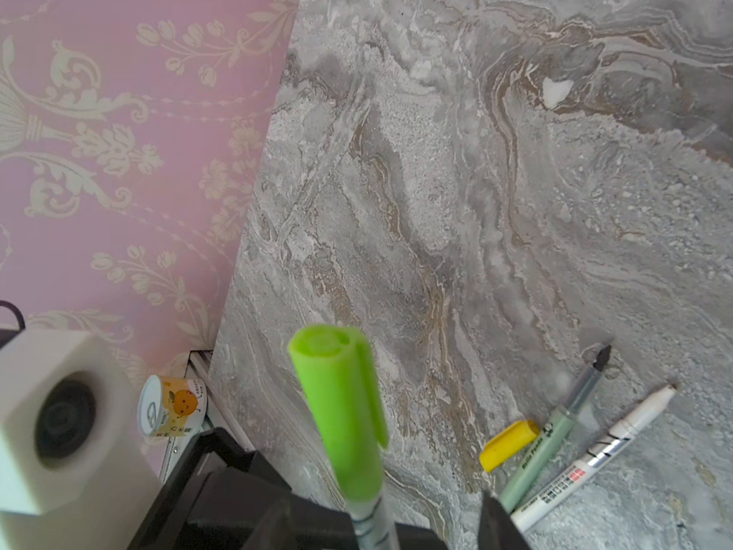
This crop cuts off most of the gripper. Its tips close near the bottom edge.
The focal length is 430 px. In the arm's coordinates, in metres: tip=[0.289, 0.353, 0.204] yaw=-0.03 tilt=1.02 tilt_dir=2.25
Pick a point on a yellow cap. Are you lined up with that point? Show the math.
Yellow cap: at (508, 445)
Where the gripper would land, going straight down: (639, 446)
Offset right in the image ~ -0.072 m
Offset up in the image ~ -0.005 m
Image right, in the arm's axes = (cos(yaw), sin(yaw)) = (cos(-0.03), sin(-0.03)) = (1.000, -0.030)
Image up, in the arm's axes = (-sin(yaw), cos(yaw)) = (0.030, 1.000)
Move = offset right * image right + offset up * image up = -0.072 * (1.000, -0.030) + (-0.005) * (0.030, 1.000) = (-0.072, -0.003) m
New position = tip + move = (0.289, 0.353) + (-0.072, -0.003) = (0.217, 0.350) m
Distance to move = sqrt((-0.072)**2 + (-0.003)**2) = 0.072 m
Lined up (within 0.02 m)? 0.072 >= 0.02, so no
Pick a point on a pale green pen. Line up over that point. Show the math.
Pale green pen: at (556, 435)
Where the gripper would land, going straight down: (639, 446)
Offset right in the image ~ -0.041 m
Offset up in the image ~ 0.002 m
Image right, in the arm's axes = (cos(yaw), sin(yaw)) = (cos(-0.03), sin(-0.03)) = (1.000, -0.030)
Image up, in the arm's axes = (-sin(yaw), cos(yaw)) = (0.030, 1.000)
Move = offset right * image right + offset up * image up = -0.041 * (1.000, -0.030) + 0.002 * (0.030, 1.000) = (-0.041, 0.003) m
New position = tip + move = (0.289, 0.353) + (-0.041, 0.003) = (0.248, 0.356) m
Distance to move = sqrt((-0.041)**2 + 0.003**2) = 0.041 m
Lined up already (within 0.02 m)? 0.041 >= 0.02, so no
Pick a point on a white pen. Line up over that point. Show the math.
White pen: at (596, 456)
Where the gripper would land, going straight down: (639, 446)
Offset right in the image ~ -0.021 m
Offset up in the image ~ -0.007 m
Image right, in the arm's axes = (cos(yaw), sin(yaw)) = (cos(-0.03), sin(-0.03)) = (1.000, -0.030)
Image up, in the arm's axes = (-sin(yaw), cos(yaw)) = (0.030, 1.000)
Move = offset right * image right + offset up * image up = -0.021 * (1.000, -0.030) + (-0.007) * (0.030, 1.000) = (-0.021, -0.006) m
New position = tip + move = (0.289, 0.353) + (-0.021, -0.006) = (0.268, 0.347) m
Distance to move = sqrt((-0.021)**2 + (-0.006)**2) = 0.022 m
Lined up already (within 0.02 m)? 0.022 >= 0.02, so no
